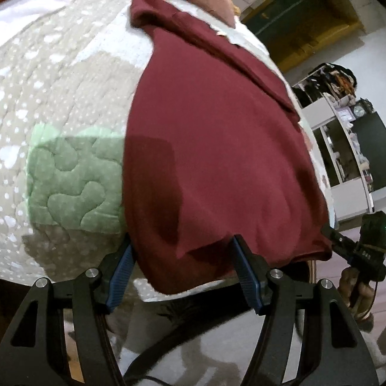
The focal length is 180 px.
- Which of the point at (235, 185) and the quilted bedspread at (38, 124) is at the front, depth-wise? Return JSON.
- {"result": "quilted bedspread at (38, 124)"}
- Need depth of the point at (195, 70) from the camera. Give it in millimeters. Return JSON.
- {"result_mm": 184}
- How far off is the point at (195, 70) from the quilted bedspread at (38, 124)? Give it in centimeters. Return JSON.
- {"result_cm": 17.9}
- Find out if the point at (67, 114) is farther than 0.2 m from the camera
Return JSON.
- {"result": false}
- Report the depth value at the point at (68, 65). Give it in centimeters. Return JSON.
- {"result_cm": 9.8}
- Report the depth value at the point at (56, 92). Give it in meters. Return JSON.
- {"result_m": 0.089}
